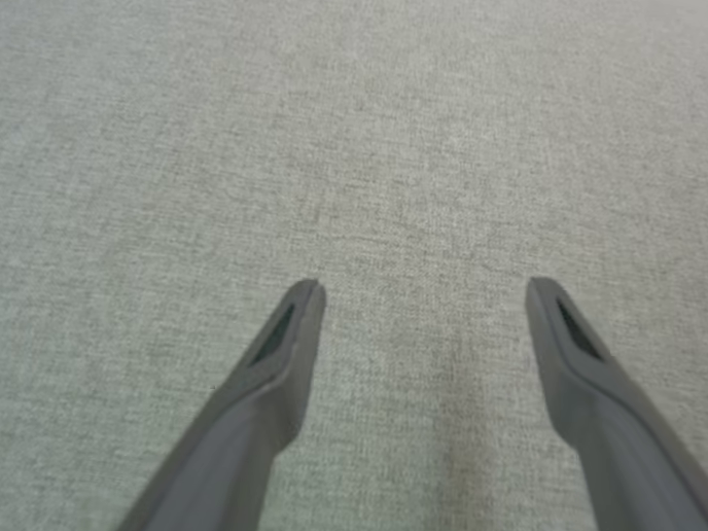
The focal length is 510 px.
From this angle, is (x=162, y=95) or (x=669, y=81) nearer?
(x=162, y=95)

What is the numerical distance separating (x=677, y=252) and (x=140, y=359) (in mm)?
163

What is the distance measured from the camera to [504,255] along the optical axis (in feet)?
0.499

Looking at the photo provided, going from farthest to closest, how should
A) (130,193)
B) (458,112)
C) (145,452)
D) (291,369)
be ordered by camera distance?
(458,112) → (130,193) → (145,452) → (291,369)

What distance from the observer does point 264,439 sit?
3.16 inches

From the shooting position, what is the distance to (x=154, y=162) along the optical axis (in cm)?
16.2

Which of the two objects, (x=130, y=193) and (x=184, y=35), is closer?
(x=130, y=193)

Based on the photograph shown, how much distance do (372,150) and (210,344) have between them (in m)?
0.081

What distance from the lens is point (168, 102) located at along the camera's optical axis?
0.176 m

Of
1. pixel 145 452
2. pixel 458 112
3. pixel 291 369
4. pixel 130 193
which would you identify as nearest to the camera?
pixel 291 369

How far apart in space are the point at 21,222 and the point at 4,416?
0.053 m

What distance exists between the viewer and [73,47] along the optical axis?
191mm

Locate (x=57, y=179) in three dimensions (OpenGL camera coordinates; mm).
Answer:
(-87, 26, -156)

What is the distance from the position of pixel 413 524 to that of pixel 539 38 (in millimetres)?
213

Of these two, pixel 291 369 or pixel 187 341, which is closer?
pixel 291 369

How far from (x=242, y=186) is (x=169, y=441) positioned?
7.4 cm

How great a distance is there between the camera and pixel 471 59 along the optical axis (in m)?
0.208

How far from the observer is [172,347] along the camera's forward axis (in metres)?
0.133

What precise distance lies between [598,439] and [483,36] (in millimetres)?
202

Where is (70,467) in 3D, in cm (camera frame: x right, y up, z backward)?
(-6.1, -4.4, -11.9)

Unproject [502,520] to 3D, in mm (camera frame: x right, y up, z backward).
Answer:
(34, -58, -118)

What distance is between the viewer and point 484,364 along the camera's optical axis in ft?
0.442

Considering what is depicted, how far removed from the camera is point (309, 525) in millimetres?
115
